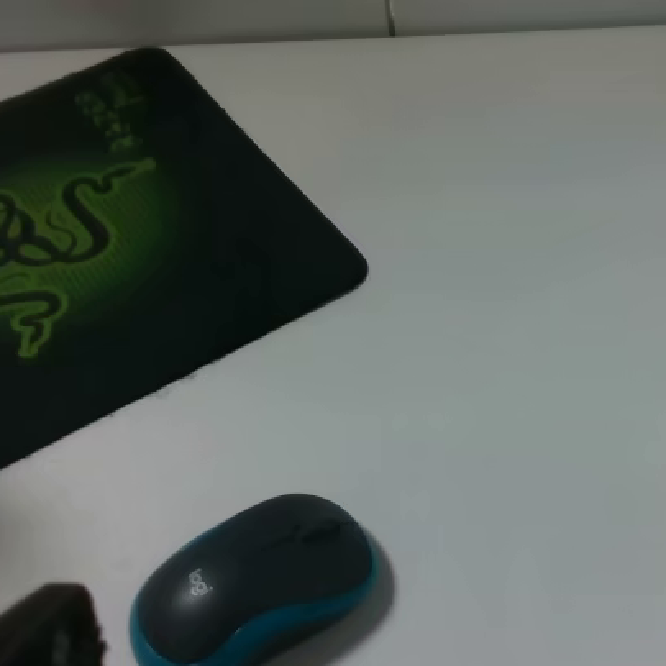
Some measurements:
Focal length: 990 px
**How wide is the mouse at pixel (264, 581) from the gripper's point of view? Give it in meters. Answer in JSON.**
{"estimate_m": 0.055}

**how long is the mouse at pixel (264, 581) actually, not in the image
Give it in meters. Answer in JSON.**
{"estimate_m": 0.096}

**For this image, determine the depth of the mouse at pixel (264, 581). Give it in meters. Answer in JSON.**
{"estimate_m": 0.373}

